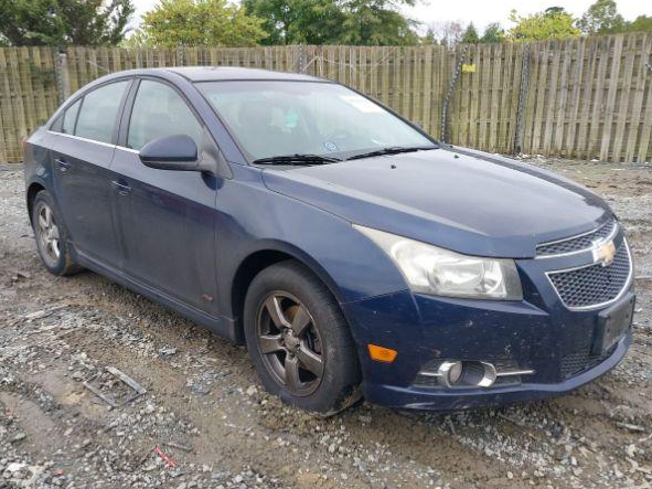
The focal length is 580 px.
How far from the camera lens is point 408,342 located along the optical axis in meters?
2.40

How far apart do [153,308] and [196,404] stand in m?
1.41

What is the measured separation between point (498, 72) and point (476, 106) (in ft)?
2.55

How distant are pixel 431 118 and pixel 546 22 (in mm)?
29057

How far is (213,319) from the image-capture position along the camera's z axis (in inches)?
128

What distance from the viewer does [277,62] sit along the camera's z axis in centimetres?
1197

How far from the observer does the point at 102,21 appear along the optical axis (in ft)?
56.5

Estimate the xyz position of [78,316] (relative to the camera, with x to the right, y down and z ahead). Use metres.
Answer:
(-1.77, 0.51, 4.15)

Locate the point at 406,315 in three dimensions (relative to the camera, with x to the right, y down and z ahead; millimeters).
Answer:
(331, 291, 2374)

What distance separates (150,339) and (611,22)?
203 ft

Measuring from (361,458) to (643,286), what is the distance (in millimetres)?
3162

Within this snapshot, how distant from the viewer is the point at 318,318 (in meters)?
2.62

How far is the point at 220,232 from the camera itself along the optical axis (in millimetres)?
3022

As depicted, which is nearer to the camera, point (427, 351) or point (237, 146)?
point (427, 351)

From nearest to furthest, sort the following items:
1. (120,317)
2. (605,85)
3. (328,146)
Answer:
(328,146) → (120,317) → (605,85)

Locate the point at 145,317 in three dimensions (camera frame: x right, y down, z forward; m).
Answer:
(-1.29, 0.52, 4.13)

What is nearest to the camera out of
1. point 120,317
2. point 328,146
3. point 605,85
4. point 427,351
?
point 427,351

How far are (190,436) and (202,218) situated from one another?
44.1 inches

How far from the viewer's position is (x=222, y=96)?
11.3 ft

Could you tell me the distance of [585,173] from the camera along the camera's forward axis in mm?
9818

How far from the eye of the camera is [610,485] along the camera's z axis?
2437 mm

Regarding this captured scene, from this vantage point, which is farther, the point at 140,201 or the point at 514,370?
the point at 140,201

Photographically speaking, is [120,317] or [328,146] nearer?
[328,146]
